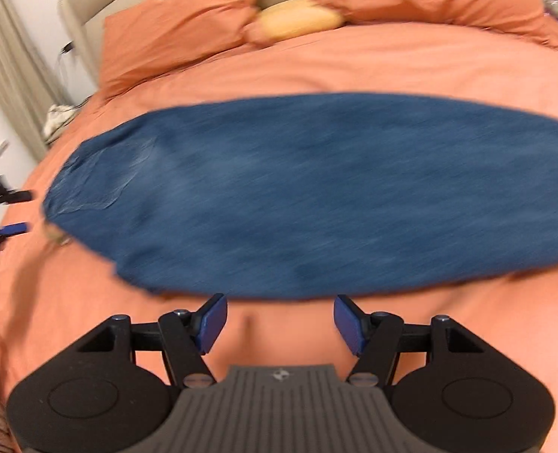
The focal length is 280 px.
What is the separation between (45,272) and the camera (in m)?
0.309

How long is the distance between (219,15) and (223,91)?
1.028 ft

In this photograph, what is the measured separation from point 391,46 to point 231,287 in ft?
1.629

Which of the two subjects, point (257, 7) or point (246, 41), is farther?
point (257, 7)

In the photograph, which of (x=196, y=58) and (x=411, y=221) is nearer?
(x=411, y=221)

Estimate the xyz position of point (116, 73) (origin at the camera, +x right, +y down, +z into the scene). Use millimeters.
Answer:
(-556, -527, 729)

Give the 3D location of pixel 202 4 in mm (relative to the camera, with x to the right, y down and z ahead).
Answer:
(-205, -596, 550)

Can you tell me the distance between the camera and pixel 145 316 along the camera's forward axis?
0.205 metres

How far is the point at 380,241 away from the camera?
0.198 metres

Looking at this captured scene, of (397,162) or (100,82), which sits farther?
(100,82)

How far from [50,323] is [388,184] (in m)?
0.416

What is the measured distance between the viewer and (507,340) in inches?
5.01

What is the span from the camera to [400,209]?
20.9 cm

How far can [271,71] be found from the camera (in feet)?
1.501

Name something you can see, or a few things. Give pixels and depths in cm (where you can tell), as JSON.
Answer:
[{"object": "curtain", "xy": [11, 76]}, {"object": "pants", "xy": [324, 194], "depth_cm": 23.7}, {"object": "beige headboard", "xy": [78, 10]}]

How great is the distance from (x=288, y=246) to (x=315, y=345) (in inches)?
3.14

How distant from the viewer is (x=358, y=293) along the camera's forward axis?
18.2 centimetres

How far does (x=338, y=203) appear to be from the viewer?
0.228 m
